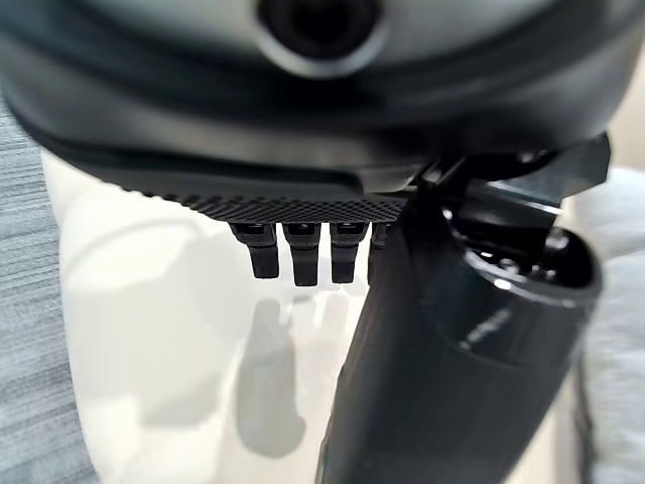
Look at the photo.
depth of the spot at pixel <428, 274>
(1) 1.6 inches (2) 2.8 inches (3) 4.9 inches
2
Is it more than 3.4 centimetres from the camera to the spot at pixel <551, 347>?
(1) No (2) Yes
2
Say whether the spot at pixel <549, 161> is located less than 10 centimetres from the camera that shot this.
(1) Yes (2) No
1
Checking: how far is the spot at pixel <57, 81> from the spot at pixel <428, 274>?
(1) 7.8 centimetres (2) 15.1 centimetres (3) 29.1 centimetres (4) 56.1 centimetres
1
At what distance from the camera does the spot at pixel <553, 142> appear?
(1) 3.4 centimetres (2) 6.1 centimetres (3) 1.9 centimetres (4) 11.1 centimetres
2
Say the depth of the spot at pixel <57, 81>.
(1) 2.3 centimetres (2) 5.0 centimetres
2
